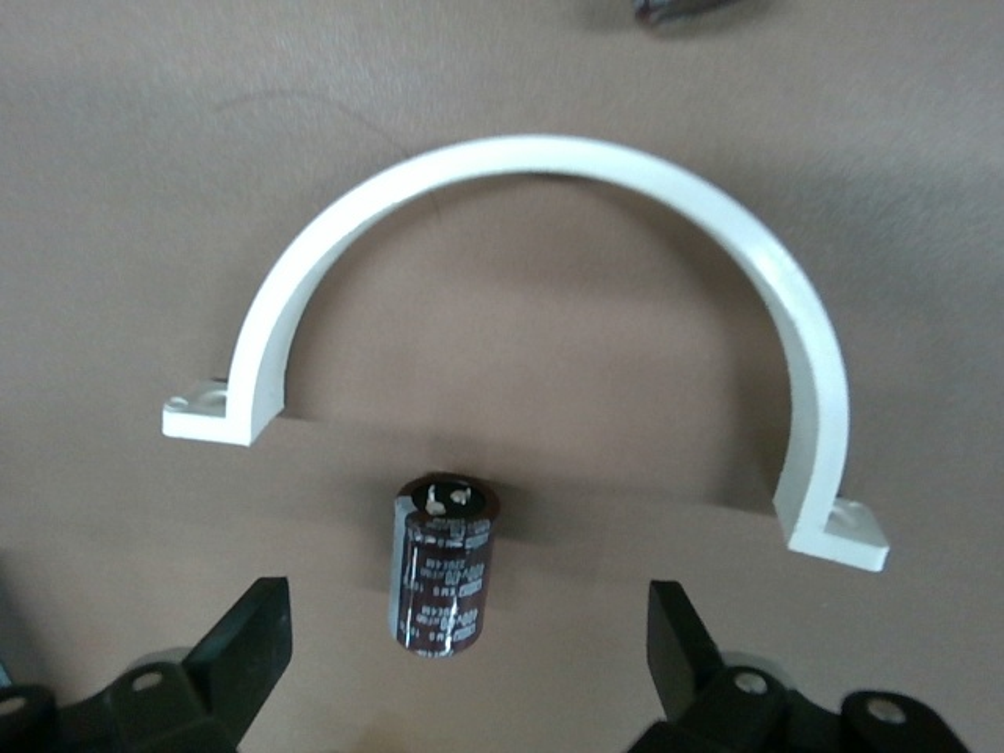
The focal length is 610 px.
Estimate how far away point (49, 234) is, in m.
0.173
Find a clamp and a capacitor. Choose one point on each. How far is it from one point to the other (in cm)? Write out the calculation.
Clamp: pixel (534, 157), depth ≈ 13.4 cm
Capacitor: pixel (443, 570), depth ≈ 16.8 cm
Offset in the image plane ≈ 10.4 cm
Depth offset = 16.8 - 13.4 = 3.4 cm
Total distance = √(offset in the image plane² + depth offset²) = √(10.4² + 3.4²) = 10.9 cm
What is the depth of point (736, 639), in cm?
20.3
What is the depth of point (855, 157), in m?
0.150
